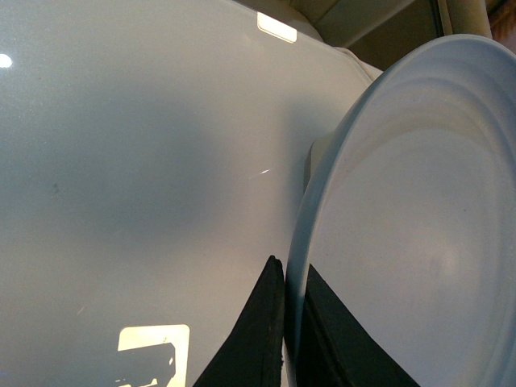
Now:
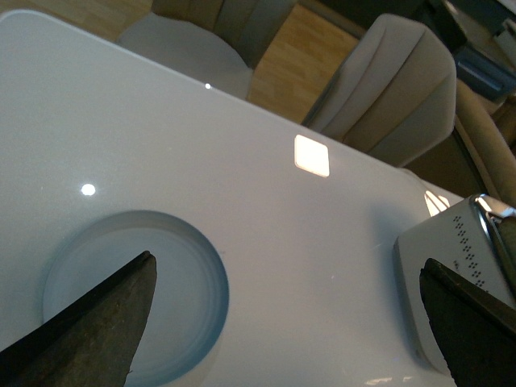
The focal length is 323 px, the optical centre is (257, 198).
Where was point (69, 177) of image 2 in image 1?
out of view
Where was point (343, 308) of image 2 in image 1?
[228, 237]
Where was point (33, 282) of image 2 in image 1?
out of view
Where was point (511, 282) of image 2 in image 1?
hidden
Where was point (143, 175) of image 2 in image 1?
out of view
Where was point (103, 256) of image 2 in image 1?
out of view
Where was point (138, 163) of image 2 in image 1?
out of view
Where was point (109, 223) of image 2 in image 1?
out of view
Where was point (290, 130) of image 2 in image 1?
out of view
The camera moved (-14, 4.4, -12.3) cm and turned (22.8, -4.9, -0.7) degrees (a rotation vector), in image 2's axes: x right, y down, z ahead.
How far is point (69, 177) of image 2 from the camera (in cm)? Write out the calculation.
Match in image 1: out of view, so can't triangulate
Depth ≈ 41.5 cm
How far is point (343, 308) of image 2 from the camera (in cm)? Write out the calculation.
Match in image 1: (228, 237)
Lens distortion: small
Without the rotation = (228, 237) rotated by (-22.8, 4.9, 0.7) degrees = (253, 381)
Parallax in x = 253 - 343 = -90 px
Pixels from centre = 253 - 257 = -4 px
Depth = (focal length · move right - pixels from centre · move ahead) / parallax = (323 · (-14) - (-4) · (-12.3)) / (-90) = (-4522 - 49.2) / (-90) = -4571.2 / (-90) = 50.8 cm
